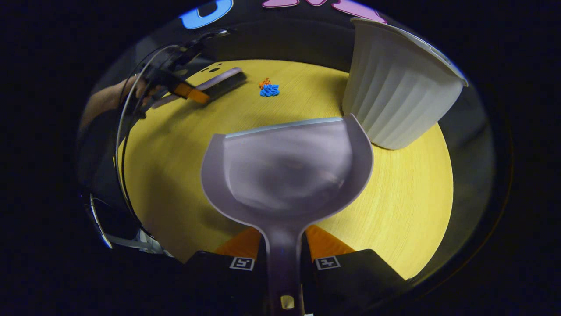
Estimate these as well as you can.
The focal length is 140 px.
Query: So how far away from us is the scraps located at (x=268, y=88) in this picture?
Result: 28.8 cm
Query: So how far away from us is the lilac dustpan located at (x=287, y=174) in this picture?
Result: 17.0 cm
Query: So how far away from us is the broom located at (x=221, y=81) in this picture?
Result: 27.9 cm
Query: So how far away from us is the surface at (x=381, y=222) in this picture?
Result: 15.0 cm
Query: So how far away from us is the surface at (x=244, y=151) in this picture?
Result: 18.7 cm
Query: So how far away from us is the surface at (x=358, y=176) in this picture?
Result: 13.4 cm
